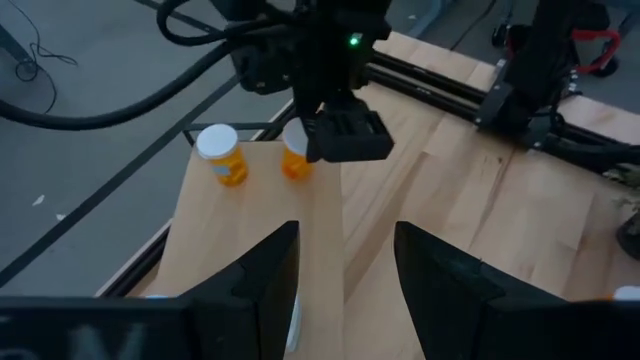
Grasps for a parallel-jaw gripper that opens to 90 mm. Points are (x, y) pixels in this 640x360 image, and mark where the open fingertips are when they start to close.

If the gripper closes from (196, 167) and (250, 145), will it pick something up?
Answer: Yes

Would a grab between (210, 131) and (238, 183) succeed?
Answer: Yes

